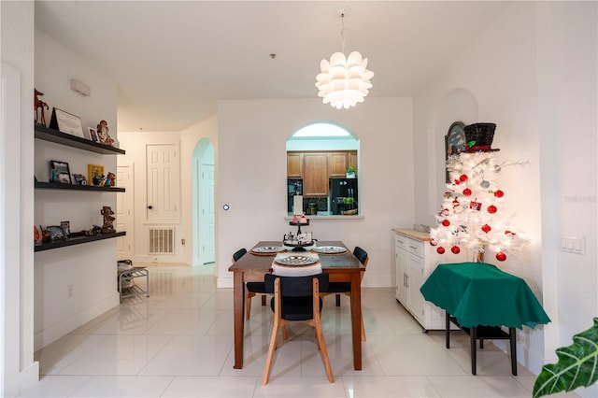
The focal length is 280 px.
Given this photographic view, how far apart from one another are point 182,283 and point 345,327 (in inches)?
117

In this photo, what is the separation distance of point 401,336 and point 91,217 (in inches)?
144

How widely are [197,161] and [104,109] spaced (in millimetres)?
2556

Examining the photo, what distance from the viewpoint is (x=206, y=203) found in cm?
632

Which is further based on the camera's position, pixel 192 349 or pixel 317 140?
pixel 317 140

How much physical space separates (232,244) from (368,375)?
2854 mm

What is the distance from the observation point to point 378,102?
4473 millimetres

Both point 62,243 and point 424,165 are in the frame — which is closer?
point 62,243

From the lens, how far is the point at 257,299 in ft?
12.9

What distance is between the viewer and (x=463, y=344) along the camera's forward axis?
265cm

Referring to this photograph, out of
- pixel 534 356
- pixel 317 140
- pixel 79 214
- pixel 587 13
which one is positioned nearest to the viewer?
pixel 587 13

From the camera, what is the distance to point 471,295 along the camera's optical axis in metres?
2.08

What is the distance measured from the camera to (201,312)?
3.47m

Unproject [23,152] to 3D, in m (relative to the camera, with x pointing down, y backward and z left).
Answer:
(-0.33, -2.02, 1.96)

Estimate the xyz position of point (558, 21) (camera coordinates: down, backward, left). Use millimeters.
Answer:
(-1221, -1953, -1778)

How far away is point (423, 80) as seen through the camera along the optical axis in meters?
3.86

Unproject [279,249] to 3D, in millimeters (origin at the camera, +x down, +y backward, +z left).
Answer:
(529, -2959, 199)

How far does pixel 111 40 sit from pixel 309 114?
8.64 ft

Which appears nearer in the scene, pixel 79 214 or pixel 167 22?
pixel 167 22

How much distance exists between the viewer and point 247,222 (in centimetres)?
448

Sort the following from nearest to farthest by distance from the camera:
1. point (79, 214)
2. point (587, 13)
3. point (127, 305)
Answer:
point (587, 13) → point (79, 214) → point (127, 305)

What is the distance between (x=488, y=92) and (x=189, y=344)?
12.1 feet

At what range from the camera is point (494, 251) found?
101 inches
